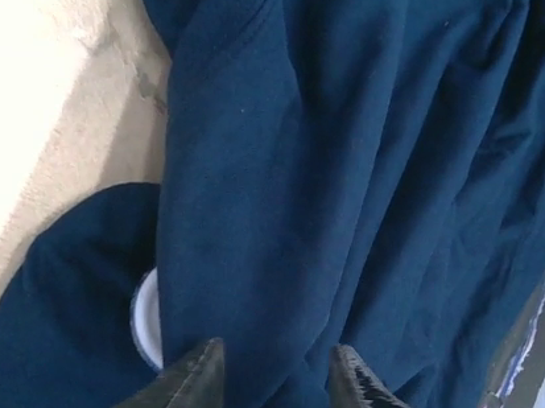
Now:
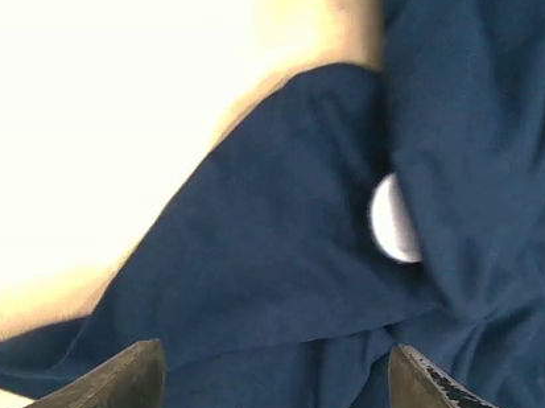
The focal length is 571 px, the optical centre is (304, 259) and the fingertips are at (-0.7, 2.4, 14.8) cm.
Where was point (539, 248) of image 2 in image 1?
[423, 314]
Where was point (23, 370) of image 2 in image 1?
out of view
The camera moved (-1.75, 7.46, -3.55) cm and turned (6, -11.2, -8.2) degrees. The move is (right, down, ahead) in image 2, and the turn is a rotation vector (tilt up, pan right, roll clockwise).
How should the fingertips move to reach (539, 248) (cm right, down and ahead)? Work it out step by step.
Match in image 1: (423, 314)
Lens distortion: small
With the camera's turn undone = (423, 314) rotated by (-6, 11.2, 8.2) degrees = (535, 407)
Shift in y = 407 - 248 = 159 px
Pixels from centre = 407 - 259 = 148 px
Depth = (focal length · move down - pixels from centre · move ahead) / shift = (571 · 7.46 - 148 · (-3.55)) / 159 = (4259.66 - (-525.4)) / 159 = 4785.06 / 159 = 30.1 cm
Right of the camera = (x - centre x) · depth / focal length = (539 - 304) · 30.1 / 571 = 12.4 cm
Down from the camera = (y - centre y) · depth / focal length = (248 - 259) · 30.1 / 571 = -0.6 cm
From the fingertips = (right, down, depth) - fingertips = (12.4, -0.6, 30.1) - (-0.7, 2.4, 14.8) = (13.1, -3.0, 15.3) cm
Between the fingers? no
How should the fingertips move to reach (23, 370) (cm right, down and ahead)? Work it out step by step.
Match in image 1: out of view, so can't triangulate
Estimated depth ≈ 20.2 cm
Right of the camera = (x - centre x) · depth / focal length = (23 - 304) · 20.2 / 571 = -9.9 cm
Down from the camera = (y - centre y) · depth / focal length = (370 - 259) · 20.2 / 571 = 3.9 cm
From the fingertips = (right, down, depth) - fingertips = (-9.9, 3.9, 20.2) - (-0.7, 2.4, 14.8) = (-9.2, 1.5, 5.4) cm
Between the fingers? no
